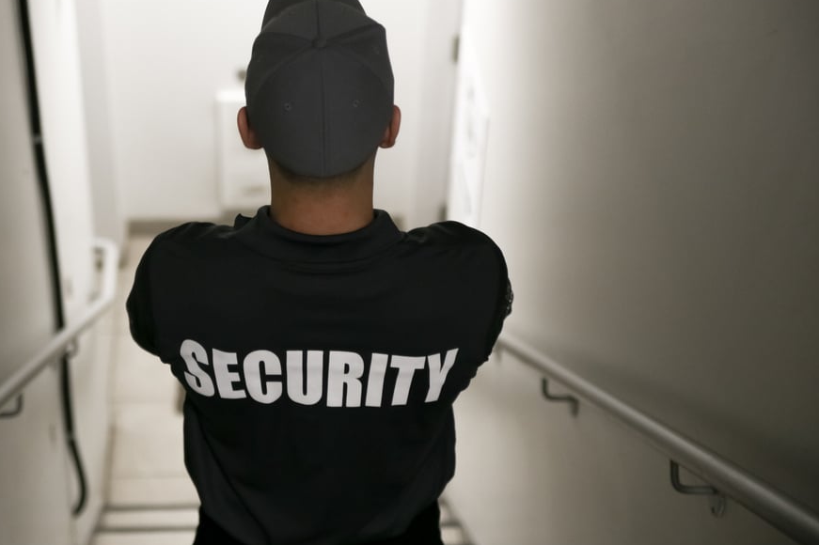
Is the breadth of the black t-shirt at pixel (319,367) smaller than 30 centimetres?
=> no
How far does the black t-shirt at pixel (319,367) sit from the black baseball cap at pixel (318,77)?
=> 36.1 centimetres
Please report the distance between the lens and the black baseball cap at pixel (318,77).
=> 108.4 centimetres
